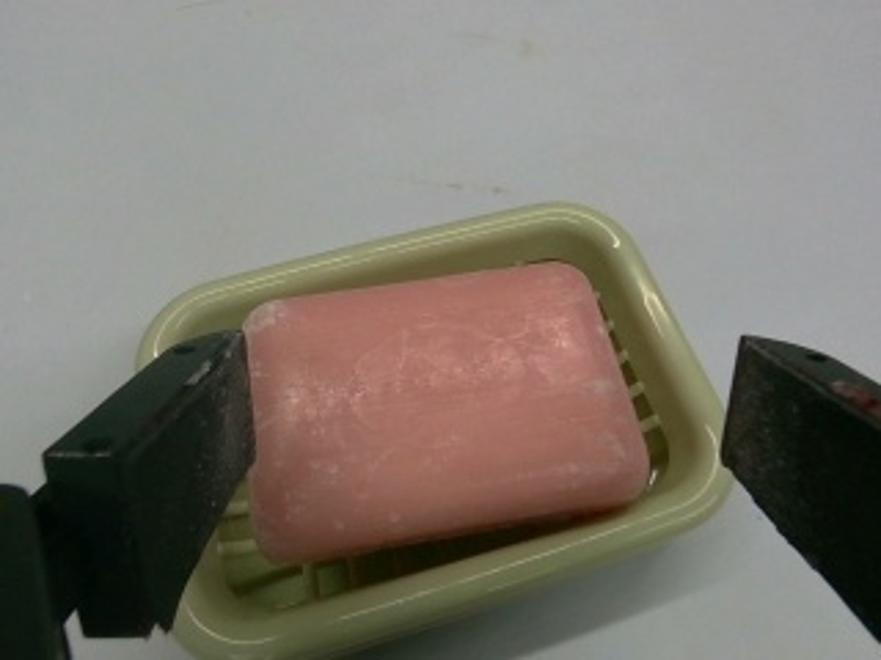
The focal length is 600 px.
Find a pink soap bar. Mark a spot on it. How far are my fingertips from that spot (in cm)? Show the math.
Where the fingertips would meet: pixel (480, 370), depth ≈ 11.4 cm
Pink soap bar: pixel (447, 427), depth ≈ 11.3 cm
Ahead = object depth - fingertip depth = 11.3 - 11.4 = -0.1 cm
Right of the fingertips ≈ -0.6 cm
Down from the fingertips ≈ 1.1 cm
Straight-line distance = sqrt(ahead^2 + right^2 + down^2) = sqrt((-0.1)^2 + (-0.6)^2 + 1.1^2) = 1.3 cm
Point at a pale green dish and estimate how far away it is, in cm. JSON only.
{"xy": [260, 611], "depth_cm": 11.5}
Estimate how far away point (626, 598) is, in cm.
14.1
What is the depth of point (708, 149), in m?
0.205
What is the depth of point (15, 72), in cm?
21.7
